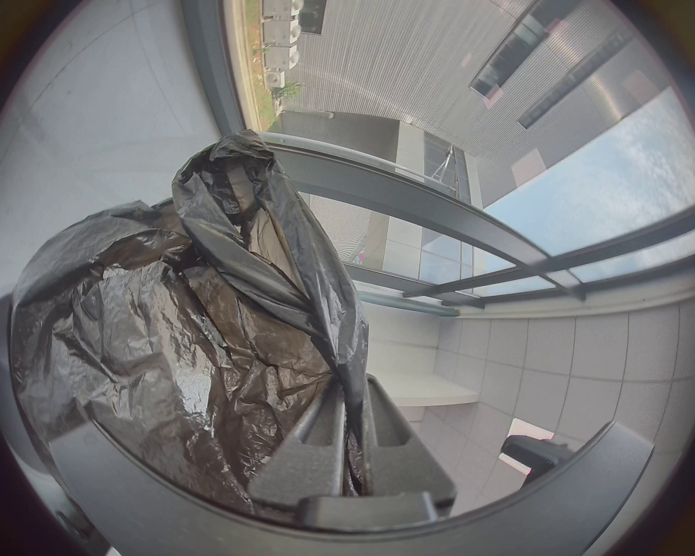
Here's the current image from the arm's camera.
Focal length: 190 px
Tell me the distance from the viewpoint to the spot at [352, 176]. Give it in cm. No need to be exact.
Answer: 70 cm.
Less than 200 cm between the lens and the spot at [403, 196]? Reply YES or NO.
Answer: YES.
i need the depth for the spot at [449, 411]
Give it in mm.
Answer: Depth: 1517 mm.
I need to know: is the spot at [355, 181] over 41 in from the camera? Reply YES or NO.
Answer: NO.
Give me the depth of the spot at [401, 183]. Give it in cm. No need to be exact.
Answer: Approximately 74 cm.
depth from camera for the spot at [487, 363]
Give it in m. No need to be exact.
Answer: 1.50 m or so.
